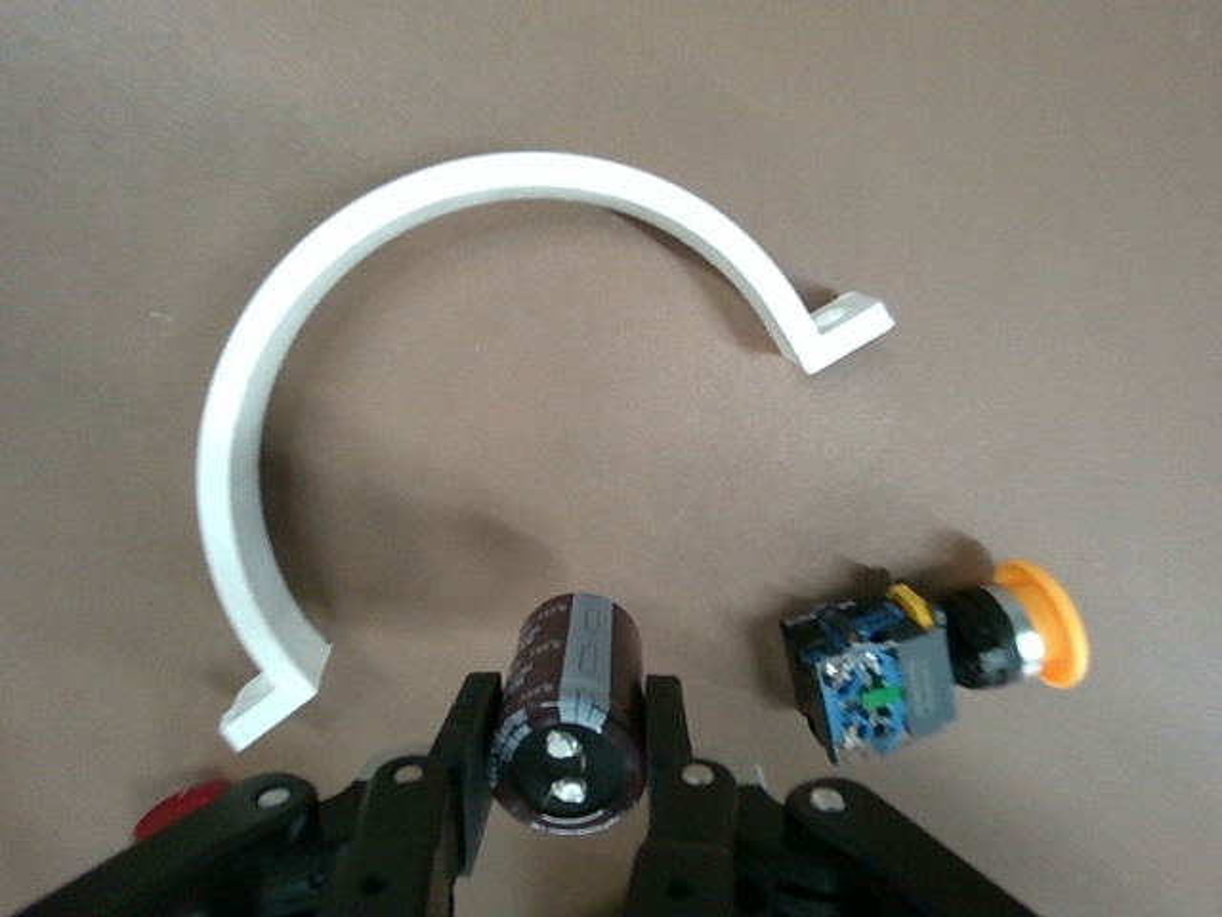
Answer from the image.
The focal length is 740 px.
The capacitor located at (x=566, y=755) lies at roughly 13.1 cm from the camera.
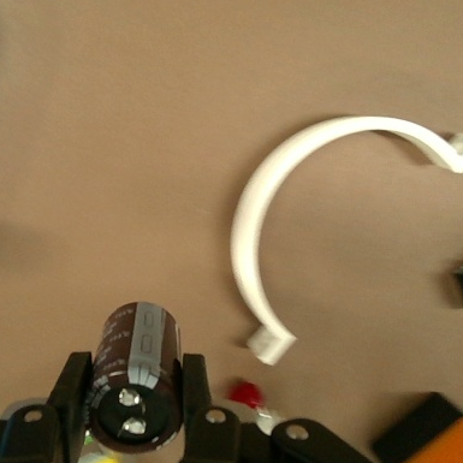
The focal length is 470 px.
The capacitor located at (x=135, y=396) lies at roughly 13.1 cm from the camera.
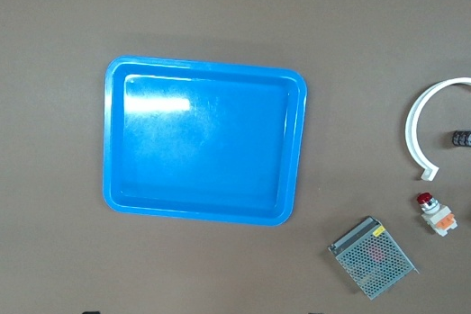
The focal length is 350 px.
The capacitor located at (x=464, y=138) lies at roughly 58.3 cm from the camera.
